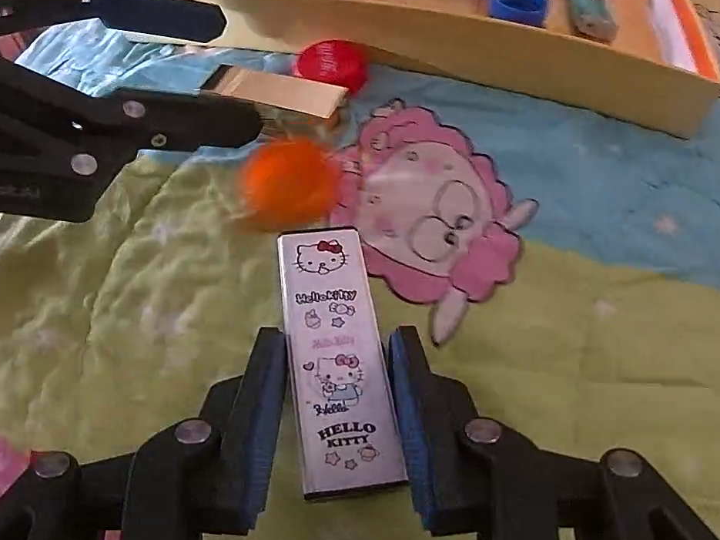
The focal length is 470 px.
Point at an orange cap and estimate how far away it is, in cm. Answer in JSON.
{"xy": [287, 182], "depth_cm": 15.3}
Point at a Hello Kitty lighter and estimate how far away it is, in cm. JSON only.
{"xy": [338, 373], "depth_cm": 11.4}
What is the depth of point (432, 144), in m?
0.172
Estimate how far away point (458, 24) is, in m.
0.169
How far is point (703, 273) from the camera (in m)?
0.131
